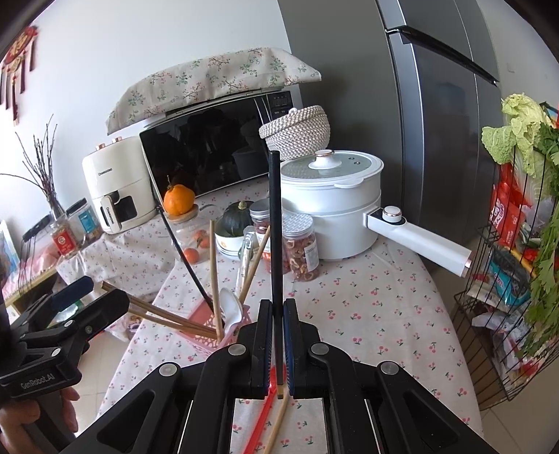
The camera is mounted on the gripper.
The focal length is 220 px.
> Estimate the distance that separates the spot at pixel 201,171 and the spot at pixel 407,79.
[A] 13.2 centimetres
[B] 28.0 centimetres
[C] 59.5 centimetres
C
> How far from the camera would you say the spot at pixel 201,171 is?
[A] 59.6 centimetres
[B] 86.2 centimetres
A
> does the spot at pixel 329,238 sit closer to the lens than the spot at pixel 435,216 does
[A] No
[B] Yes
B
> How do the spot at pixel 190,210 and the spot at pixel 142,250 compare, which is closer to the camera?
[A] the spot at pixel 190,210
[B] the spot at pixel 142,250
A
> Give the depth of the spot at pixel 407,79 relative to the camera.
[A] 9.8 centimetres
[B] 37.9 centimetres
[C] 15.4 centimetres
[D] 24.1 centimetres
B
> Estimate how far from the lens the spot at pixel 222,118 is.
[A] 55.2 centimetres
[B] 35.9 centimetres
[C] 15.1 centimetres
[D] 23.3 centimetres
A
